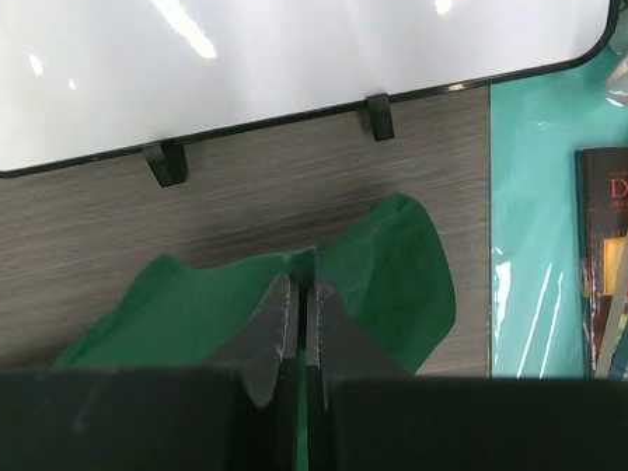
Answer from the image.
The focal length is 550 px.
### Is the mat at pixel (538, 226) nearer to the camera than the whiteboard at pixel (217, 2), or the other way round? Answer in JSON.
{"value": "whiteboard"}

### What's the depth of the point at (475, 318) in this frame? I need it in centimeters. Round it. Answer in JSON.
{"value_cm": 37}

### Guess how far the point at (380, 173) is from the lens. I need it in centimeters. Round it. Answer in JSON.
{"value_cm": 37}

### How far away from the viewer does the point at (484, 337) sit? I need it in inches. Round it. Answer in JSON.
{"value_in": 14}

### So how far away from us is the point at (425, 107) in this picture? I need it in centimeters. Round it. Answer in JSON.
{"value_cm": 36}

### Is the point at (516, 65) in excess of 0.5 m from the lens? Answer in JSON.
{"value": false}

